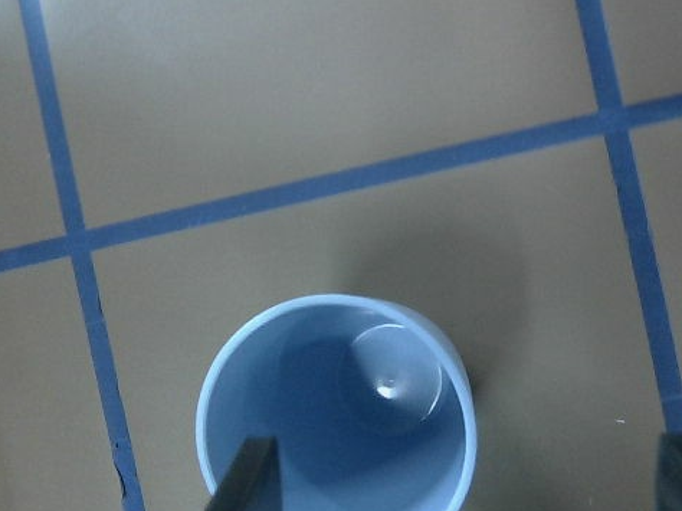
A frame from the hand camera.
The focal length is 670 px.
| the cup left/right of gripper | left |
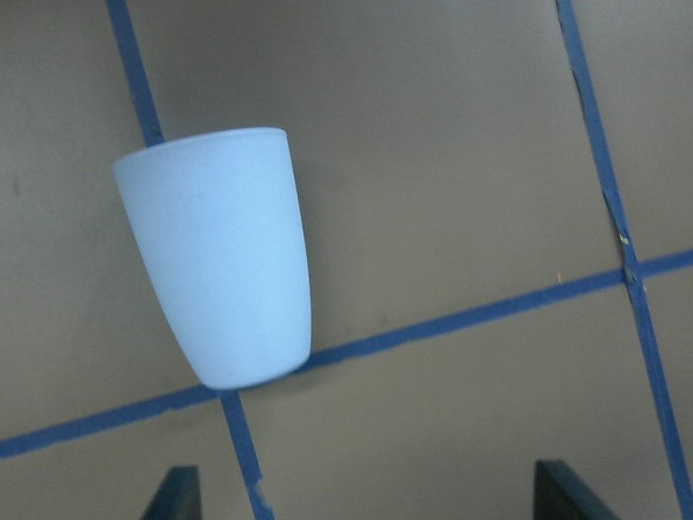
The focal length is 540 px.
| the cup seen at (211,198) left/right of gripper | left |
